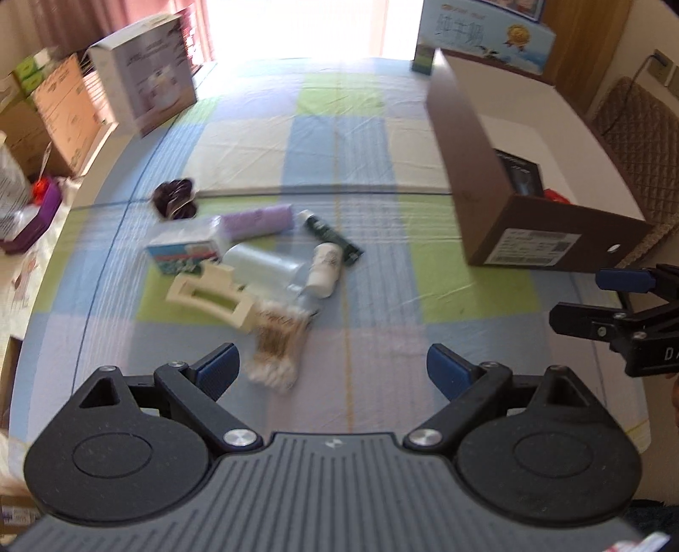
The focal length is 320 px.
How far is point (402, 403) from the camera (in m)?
0.256
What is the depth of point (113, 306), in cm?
29.0
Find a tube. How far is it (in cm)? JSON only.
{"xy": [335, 239], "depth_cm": 33.5}
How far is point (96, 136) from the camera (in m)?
0.996
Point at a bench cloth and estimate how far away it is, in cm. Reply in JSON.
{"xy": [339, 140], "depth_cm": 43.5}
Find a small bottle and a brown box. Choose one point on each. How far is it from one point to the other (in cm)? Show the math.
Small bottle: at (324, 269), depth ~ 29.6 cm
Brown box: at (479, 204), depth ~ 30.0 cm
Gap across the image ~ 17.3 cm
Depth gap = 30.0 - 29.6 = 0.4 cm
Total distance = sqrt(gap across the image**2 + depth gap**2) = sqrt(17.3**2 + 0.4**2) = 17.3 cm
